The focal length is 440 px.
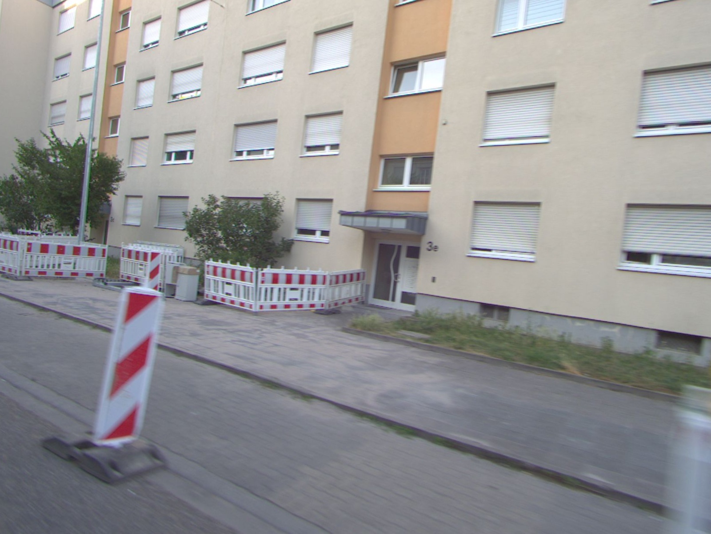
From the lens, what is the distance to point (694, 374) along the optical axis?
691 cm

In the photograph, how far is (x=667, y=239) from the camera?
8947mm

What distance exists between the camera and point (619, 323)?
364 inches

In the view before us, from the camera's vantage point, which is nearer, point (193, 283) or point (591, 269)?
point (591, 269)

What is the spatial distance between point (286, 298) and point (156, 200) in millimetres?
10462

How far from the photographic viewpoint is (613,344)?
9132mm

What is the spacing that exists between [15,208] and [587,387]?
27.2 metres

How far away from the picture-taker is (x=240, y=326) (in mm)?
8660

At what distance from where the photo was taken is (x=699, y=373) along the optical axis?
24.2 ft

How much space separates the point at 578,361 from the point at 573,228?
358 centimetres

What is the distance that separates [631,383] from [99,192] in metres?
19.2

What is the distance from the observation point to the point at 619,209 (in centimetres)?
937

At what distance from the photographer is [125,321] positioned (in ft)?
26.0

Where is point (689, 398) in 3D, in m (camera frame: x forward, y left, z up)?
(6.09, -4.80, -1.82)

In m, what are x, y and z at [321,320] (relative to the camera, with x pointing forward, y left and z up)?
(10.72, 0.83, -1.26)

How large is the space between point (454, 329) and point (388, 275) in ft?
18.0

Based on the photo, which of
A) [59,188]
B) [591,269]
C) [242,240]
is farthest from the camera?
[59,188]

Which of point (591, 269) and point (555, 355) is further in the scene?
point (591, 269)

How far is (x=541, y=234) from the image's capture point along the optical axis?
10.3m

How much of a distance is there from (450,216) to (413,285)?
7.85 feet

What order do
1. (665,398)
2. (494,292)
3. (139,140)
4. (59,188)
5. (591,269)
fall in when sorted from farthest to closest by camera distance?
(139,140) > (59,188) > (494,292) > (591,269) > (665,398)

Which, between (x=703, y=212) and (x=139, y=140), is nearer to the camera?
(x=703, y=212)

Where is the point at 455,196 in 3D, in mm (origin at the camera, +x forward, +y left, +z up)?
(11700, -2672, 1811)
